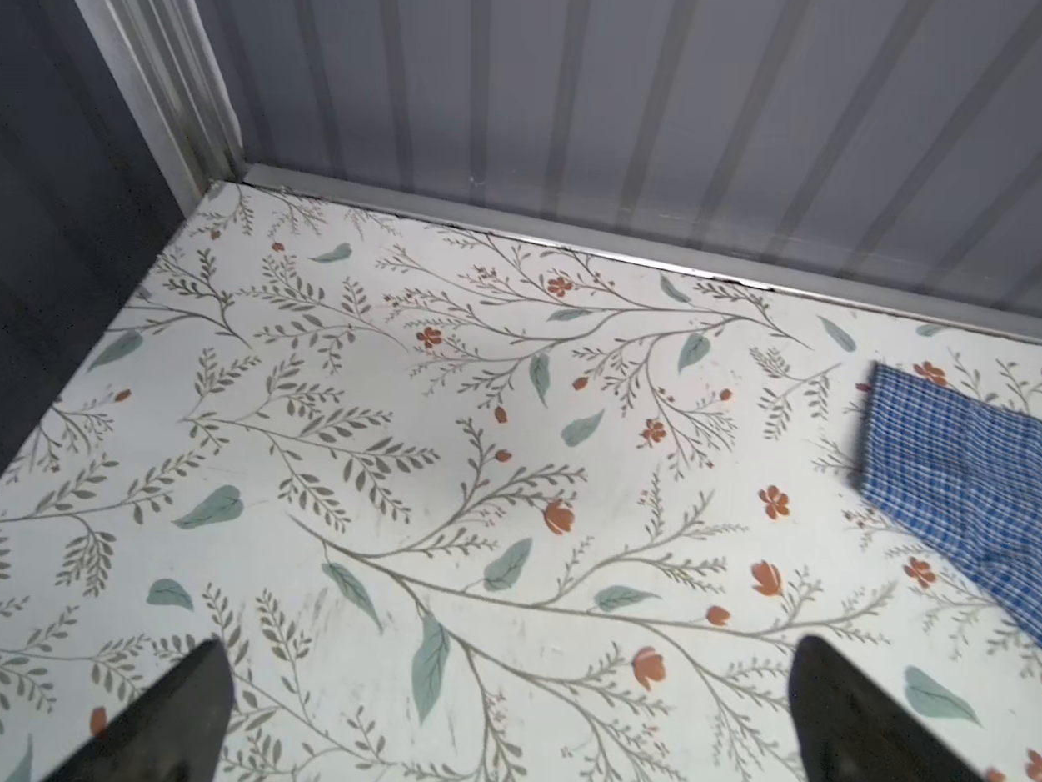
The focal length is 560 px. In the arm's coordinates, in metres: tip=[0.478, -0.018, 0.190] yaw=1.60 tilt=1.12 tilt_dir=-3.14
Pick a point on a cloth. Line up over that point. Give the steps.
Cloth: pixel (1038, 503)
Where the gripper would land: (482, 752)
Error right in the image ~ 0.293 m
Error up in the image ~ 0.097 m
Image right, in the arm's axes = (cos(yaw), sin(yaw)) = (cos(1.60), sin(1.60)) = (-0.029, 1.000)
Image up, in the arm's axes = (-sin(yaw), cos(yaw)) = (-1.000, -0.029)
Move = error right * image right + error up * image up = 0.293 * (-0.029, 1.000) + 0.097 * (-1.000, -0.029) = (-0.105, 0.290) m
Target = tip + move = (0.478, -0.018) + (-0.105, 0.290) = (0.373, 0.272) m
Length of the move = sqrt((-0.105)**2 + 0.290**2) = 0.308 m
Lined up already (within 0.02 m)? 0.308 >= 0.02, so no
